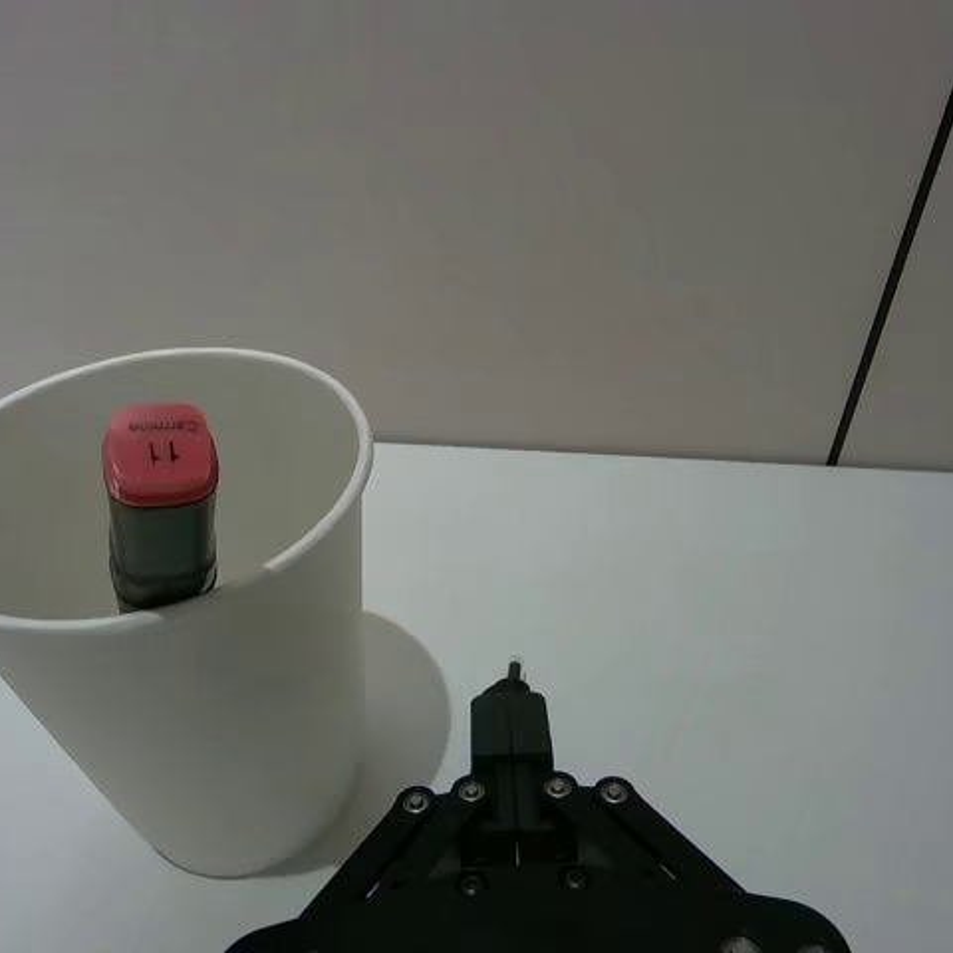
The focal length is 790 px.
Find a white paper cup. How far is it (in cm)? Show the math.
Position in the image: (211, 709)
Opposite edges: (42, 722), (365, 416)
Apparent size = √((365 − 42)² + (722 − 416)²) = 445 px
Real size ≈ 8.4 cm
Depth = focal length × real size ÷ apparent size = 790 × 8.4 ÷ 445 = 14.9 cm
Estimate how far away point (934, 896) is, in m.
0.193
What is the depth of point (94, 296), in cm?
31.4
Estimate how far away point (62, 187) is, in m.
0.286
